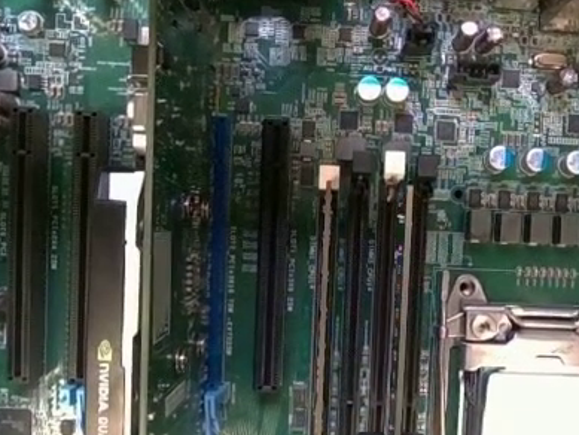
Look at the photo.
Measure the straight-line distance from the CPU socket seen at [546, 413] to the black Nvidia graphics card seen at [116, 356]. ~14.3 cm
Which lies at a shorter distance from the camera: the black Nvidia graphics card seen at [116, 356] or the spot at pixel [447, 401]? The black Nvidia graphics card seen at [116, 356]
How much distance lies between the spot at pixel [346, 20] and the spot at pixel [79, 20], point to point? ~9.0 cm
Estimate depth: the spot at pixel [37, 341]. ~20.2 cm
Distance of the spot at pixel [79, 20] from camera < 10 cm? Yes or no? No
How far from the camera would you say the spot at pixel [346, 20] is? ~20.6 cm
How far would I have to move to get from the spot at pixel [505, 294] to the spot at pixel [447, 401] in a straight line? ~4.3 cm
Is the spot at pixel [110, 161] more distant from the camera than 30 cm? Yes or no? No
